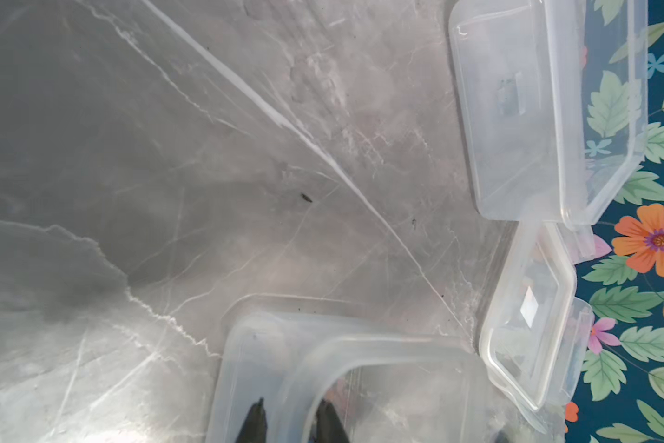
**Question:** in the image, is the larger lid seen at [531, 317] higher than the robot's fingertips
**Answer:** yes

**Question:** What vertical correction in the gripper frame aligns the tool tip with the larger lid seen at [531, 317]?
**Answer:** down 0.134 m

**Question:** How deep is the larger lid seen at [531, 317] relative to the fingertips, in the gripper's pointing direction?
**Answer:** about 0.204 m

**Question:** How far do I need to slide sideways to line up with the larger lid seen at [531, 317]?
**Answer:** right 0.255 m

